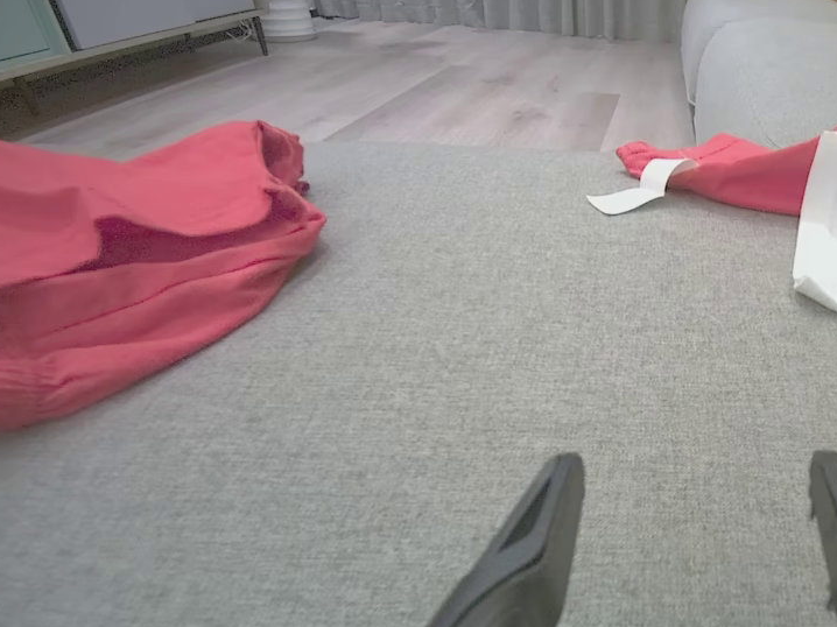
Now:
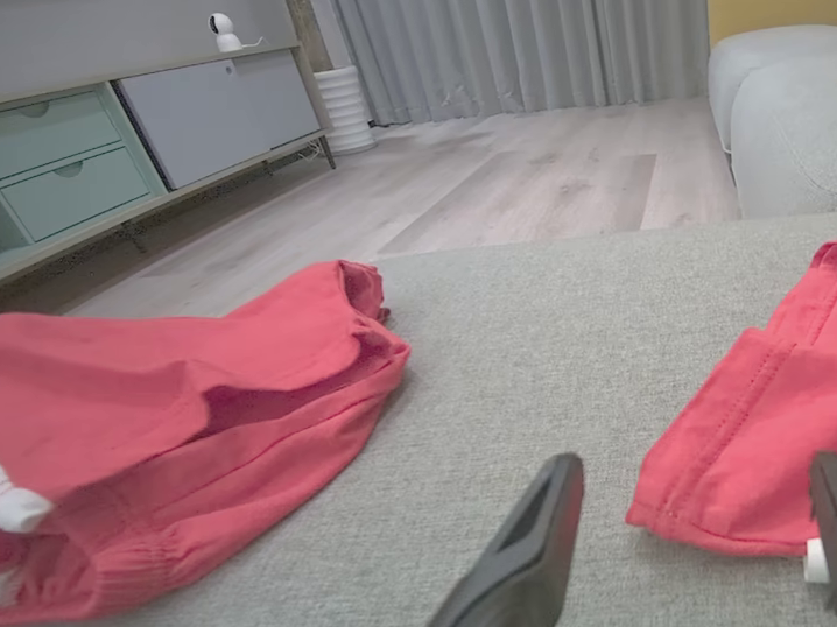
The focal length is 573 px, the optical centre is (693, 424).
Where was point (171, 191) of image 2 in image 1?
[75, 51]
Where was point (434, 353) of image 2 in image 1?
[351, 230]
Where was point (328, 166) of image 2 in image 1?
[259, 51]
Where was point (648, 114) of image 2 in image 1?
[616, 53]
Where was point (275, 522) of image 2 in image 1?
[162, 367]
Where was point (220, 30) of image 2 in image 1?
out of view
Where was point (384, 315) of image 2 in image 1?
[302, 188]
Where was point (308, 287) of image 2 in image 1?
[221, 143]
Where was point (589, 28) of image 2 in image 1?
out of view
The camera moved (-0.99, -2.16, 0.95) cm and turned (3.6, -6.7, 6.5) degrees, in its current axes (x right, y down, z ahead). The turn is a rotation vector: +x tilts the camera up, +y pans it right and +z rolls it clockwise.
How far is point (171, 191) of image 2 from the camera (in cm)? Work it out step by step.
Match in image 1: (75, 51)
Lens distortion: too large to triangulate
Estimated depth ≈ 167.7 cm
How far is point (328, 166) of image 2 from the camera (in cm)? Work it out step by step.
Match in image 1: (259, 51)
Lens distortion: too large to triangulate
Estimated depth ≈ 254.0 cm
